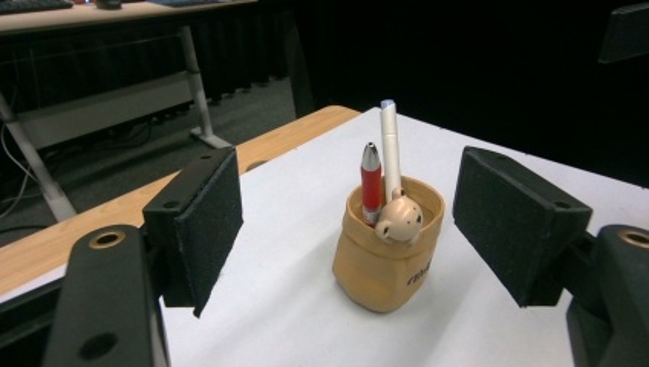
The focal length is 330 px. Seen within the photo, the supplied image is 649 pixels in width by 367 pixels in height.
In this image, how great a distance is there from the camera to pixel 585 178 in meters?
0.405

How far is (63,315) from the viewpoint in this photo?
0.169 feet

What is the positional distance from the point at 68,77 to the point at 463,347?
6.776 feet

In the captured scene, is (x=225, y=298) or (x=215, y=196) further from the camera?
(x=225, y=298)

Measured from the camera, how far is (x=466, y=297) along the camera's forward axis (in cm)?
26.9

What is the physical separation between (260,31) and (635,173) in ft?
7.744

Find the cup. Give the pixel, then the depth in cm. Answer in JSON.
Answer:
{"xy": [386, 254], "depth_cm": 22.4}

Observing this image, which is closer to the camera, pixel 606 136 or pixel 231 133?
pixel 606 136

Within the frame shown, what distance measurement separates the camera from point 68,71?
1.626 meters

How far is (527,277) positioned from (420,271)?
169 mm

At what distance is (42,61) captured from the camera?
5.037 feet

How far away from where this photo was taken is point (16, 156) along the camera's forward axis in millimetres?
1405

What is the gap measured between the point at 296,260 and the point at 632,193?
1.277 ft

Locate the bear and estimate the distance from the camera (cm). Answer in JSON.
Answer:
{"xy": [398, 222], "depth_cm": 20.1}

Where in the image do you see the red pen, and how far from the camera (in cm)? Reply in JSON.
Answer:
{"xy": [371, 184], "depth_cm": 18.7}

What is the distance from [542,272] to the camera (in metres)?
0.080

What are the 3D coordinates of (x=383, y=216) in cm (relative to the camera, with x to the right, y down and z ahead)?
(3.7, 2.0, 20.7)

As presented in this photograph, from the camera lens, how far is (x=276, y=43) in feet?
8.469

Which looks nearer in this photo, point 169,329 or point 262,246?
point 169,329

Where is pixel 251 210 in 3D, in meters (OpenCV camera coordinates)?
(-0.079, 0.028, 0.364)
